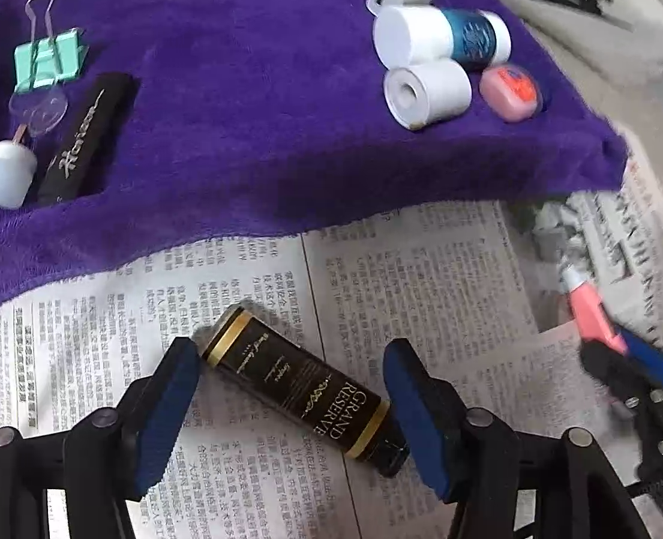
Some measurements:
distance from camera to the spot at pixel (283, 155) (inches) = 4.0
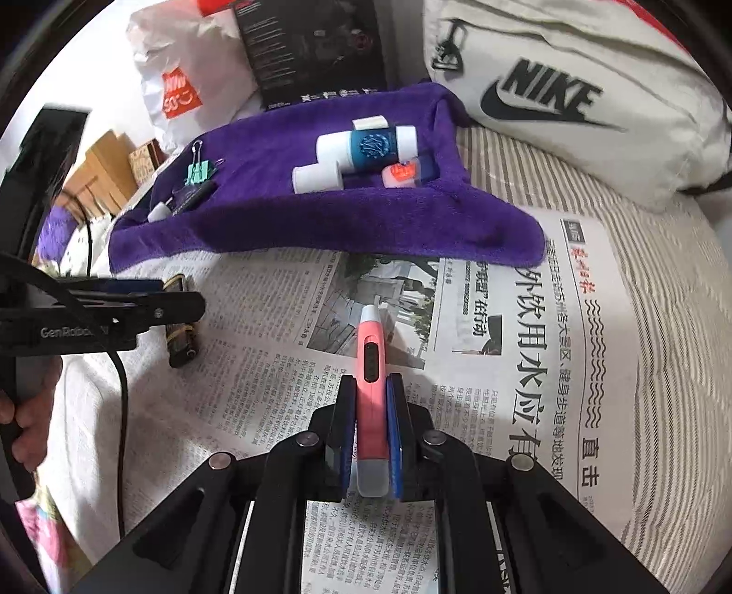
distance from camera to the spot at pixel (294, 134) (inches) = 11.5
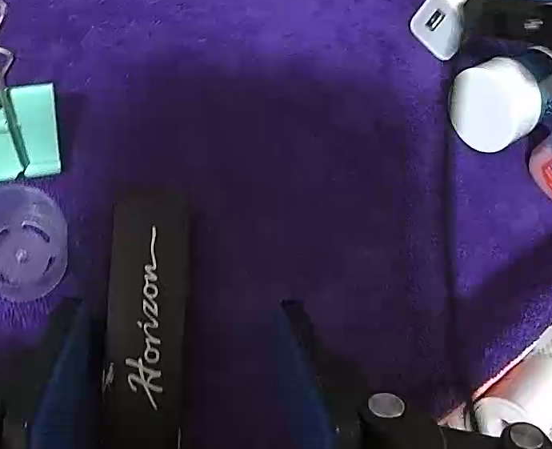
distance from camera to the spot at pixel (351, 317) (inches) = 6.0
